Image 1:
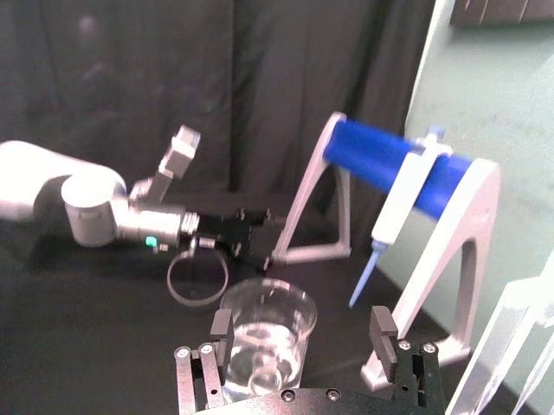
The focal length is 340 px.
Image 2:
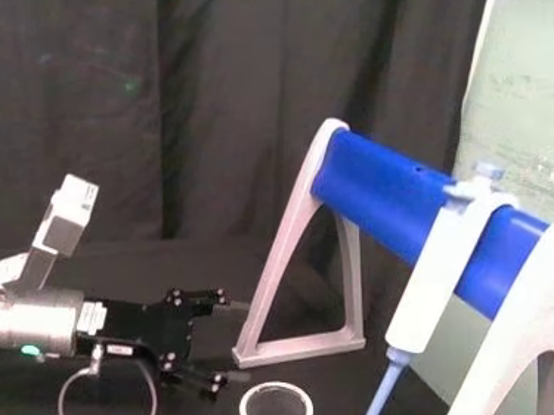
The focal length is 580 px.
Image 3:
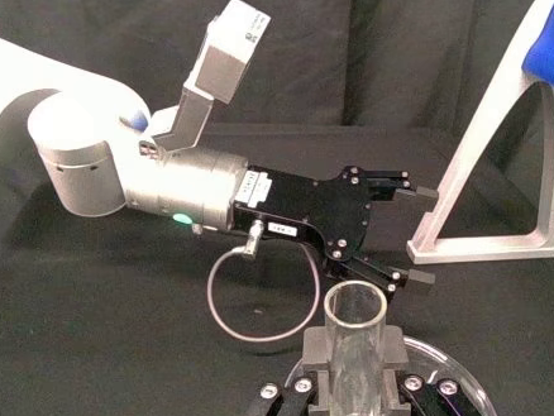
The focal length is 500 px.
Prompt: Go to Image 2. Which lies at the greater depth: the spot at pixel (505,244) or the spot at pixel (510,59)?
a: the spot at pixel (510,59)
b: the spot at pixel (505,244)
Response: a

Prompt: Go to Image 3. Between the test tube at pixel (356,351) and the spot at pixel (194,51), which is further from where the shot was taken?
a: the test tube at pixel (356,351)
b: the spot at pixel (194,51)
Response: b

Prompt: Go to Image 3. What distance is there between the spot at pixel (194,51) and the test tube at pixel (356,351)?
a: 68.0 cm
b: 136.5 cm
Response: a

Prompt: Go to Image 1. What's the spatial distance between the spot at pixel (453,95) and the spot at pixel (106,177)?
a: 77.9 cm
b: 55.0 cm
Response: a

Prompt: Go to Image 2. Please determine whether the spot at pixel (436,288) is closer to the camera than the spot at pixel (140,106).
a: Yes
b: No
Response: a

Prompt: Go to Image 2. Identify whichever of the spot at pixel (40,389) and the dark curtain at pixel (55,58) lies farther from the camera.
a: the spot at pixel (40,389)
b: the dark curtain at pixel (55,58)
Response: b

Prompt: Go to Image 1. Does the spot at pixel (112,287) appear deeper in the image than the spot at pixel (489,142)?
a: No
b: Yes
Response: a

